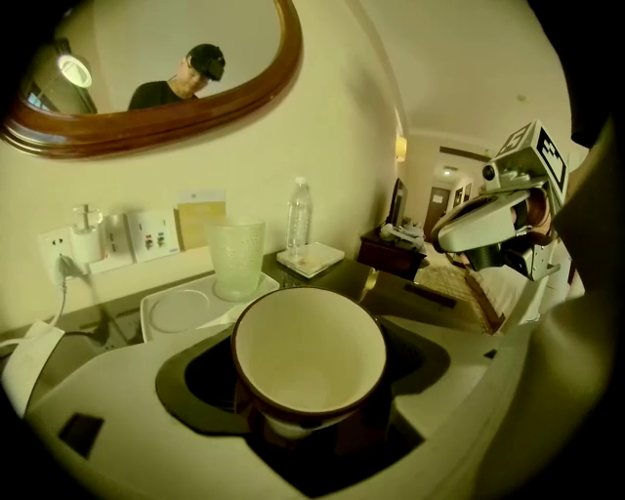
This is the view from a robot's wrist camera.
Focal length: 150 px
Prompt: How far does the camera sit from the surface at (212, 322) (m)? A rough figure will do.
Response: about 0.14 m

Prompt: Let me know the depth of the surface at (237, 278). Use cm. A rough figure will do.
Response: about 18 cm

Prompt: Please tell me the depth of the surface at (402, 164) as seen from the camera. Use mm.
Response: about 2214 mm

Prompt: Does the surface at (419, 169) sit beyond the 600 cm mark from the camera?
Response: no

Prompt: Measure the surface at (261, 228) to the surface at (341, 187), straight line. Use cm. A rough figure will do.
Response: about 61 cm

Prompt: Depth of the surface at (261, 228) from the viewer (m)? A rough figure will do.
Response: about 0.18 m

